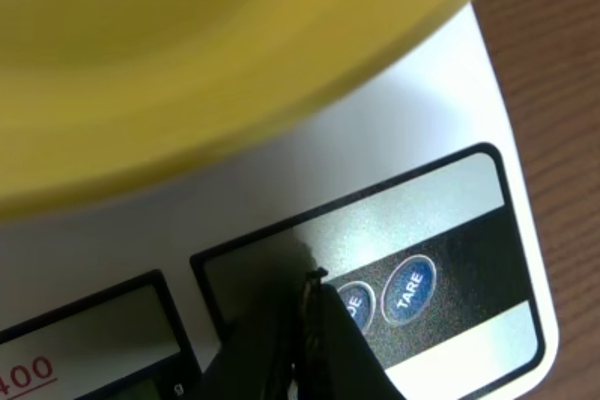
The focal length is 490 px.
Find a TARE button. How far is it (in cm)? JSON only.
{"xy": [408, 292], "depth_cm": 10.2}
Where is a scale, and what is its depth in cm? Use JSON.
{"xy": [60, 313], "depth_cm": 8.5}
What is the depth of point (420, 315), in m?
0.10
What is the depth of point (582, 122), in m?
0.14
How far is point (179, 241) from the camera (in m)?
0.09
